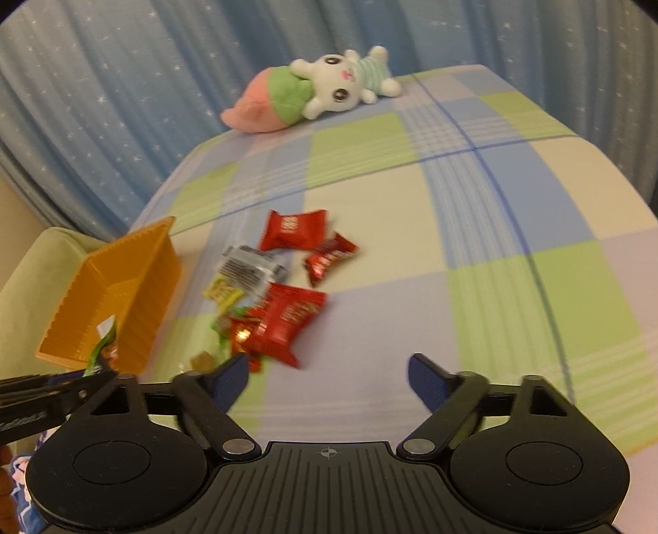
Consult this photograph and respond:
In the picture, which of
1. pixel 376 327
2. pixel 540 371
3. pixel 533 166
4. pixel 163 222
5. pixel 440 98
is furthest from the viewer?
pixel 440 98

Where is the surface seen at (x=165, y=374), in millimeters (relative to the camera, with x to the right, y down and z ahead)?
(-170, 95, 279)

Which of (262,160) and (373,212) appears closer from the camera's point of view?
(373,212)

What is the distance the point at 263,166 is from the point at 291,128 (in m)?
0.14

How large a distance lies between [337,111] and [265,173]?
0.20 metres

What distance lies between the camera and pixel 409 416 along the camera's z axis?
0.18 m

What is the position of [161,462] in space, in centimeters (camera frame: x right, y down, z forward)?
(-3.3, 3.5, 4.7)

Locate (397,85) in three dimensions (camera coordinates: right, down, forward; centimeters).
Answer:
(12.9, -36.8, 47.3)

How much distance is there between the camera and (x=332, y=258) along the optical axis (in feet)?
0.90

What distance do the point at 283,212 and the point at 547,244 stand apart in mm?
295

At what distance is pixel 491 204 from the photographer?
0.26 meters

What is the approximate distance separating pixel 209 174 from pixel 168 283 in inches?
12.32

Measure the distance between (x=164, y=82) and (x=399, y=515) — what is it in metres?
0.99

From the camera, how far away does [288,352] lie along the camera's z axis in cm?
22.4

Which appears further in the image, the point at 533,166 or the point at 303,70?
the point at 303,70

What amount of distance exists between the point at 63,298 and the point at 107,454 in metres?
0.51

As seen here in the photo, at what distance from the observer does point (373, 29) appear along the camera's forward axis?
560 mm

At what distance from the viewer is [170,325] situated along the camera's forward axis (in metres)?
0.32

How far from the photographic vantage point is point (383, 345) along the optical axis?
8.59 inches

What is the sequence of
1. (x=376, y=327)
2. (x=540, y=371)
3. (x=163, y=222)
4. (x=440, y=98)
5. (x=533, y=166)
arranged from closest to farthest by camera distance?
(x=540, y=371)
(x=376, y=327)
(x=533, y=166)
(x=163, y=222)
(x=440, y=98)

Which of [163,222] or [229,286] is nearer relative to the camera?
[229,286]

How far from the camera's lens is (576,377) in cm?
14.4

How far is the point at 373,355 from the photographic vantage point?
217 mm
